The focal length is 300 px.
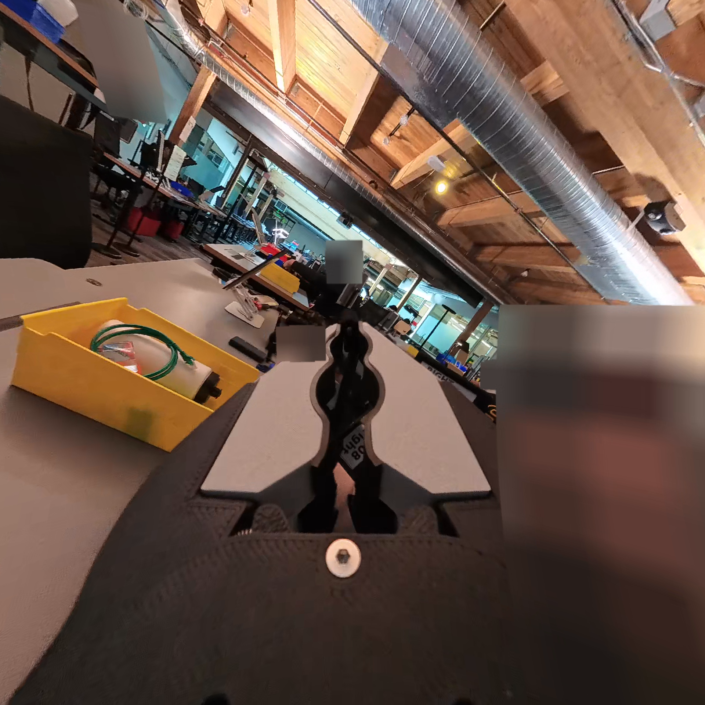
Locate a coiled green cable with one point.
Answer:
(167,343)

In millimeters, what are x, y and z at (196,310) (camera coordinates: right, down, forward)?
(-575, -154, 1093)

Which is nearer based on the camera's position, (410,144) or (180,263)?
(180,263)

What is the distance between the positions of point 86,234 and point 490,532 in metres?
1.477

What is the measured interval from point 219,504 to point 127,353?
511 millimetres

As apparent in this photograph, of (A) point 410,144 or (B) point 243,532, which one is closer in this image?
(B) point 243,532

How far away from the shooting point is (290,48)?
13.822 feet

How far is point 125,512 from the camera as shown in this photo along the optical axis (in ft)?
0.200

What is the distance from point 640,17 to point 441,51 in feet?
3.576

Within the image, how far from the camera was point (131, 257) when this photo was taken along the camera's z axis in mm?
3106

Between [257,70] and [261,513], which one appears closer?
[261,513]

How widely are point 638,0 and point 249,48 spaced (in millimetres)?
5655

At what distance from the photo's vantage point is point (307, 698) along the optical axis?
37 mm

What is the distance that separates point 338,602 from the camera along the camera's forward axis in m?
0.045

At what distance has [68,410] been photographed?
40.7cm

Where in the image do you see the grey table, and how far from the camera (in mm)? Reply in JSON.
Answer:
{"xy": [57, 477], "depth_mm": 328}

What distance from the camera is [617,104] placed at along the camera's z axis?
1.834 metres

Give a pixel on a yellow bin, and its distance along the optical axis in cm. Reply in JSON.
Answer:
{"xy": [95, 385], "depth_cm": 39.3}

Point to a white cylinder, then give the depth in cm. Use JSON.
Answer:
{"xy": [185, 376], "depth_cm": 53.1}

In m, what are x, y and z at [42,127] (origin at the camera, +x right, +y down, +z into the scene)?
(-0.818, -0.593, 0.780)

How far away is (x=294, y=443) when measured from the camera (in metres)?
0.075
